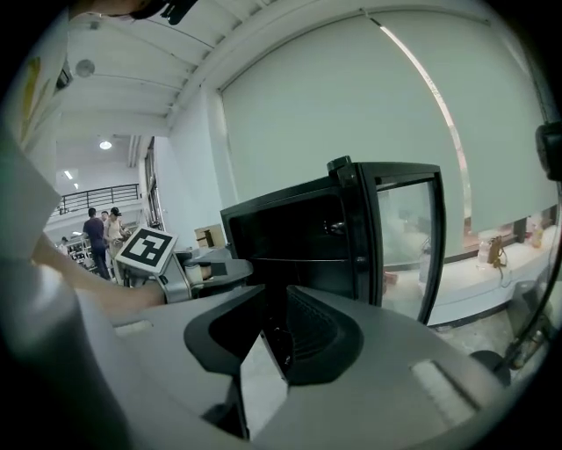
i need the depth for the surface at (239, 134)
[cm] Format: JSON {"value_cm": 102.2}
Check whether the distance from the camera to the surface at (220, 141) exceeds 50 cm. Format: JSON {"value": true}
Do you think the surface at (316, 108) or the surface at (230, 105) is closer to the camera? Format: JSON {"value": "surface at (316, 108)"}
The surface at (225, 213) vs the surface at (216, 142), which is nearer the lens? Format: JSON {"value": "surface at (225, 213)"}
Give me the range from the camera to the surface at (248, 145). [cm] Format: JSON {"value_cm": 100.1}
